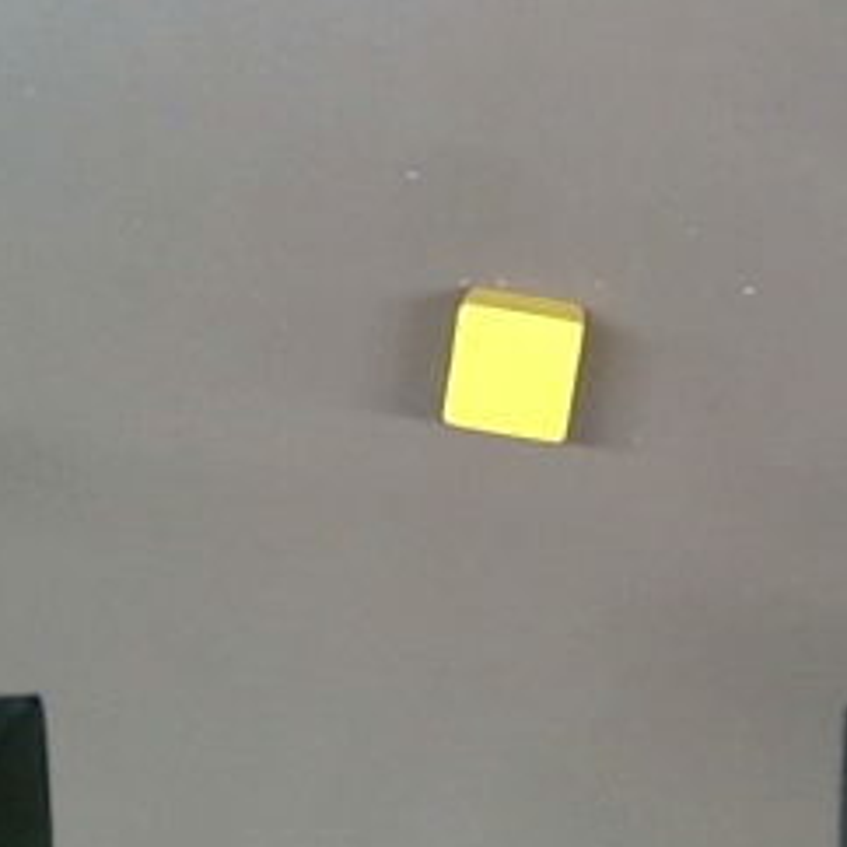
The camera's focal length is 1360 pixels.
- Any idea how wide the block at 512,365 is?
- 5.4 centimeters
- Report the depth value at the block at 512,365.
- 53.4 centimeters
